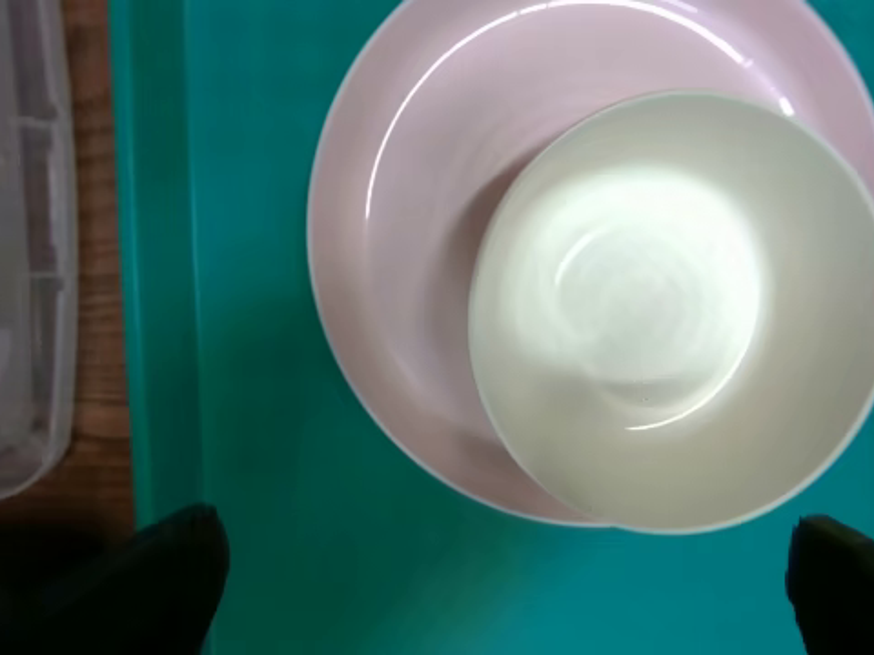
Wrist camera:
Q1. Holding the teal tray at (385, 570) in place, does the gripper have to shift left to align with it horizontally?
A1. yes

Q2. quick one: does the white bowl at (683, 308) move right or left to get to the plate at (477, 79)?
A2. left

